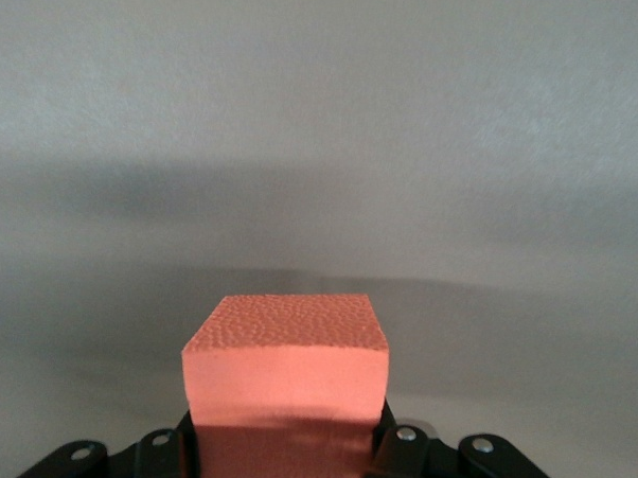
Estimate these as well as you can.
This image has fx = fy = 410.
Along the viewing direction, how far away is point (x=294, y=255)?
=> 22.6 centimeters
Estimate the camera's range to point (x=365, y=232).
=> 22.3 centimeters
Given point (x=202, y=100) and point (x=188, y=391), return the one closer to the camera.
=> point (x=188, y=391)
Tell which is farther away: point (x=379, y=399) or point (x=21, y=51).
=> point (x=21, y=51)
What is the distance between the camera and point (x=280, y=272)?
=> 22.7 centimeters
